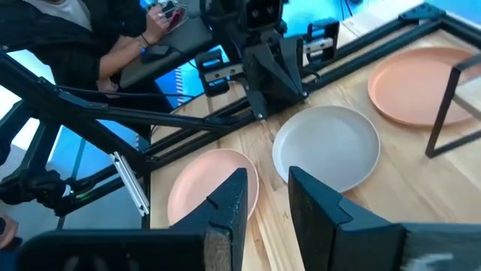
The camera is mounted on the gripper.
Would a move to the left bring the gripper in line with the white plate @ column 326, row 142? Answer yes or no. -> No
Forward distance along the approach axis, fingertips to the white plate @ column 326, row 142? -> 13.1 inches
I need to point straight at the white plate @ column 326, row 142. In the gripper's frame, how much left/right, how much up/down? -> 5.6 inches right, 4.6 inches down
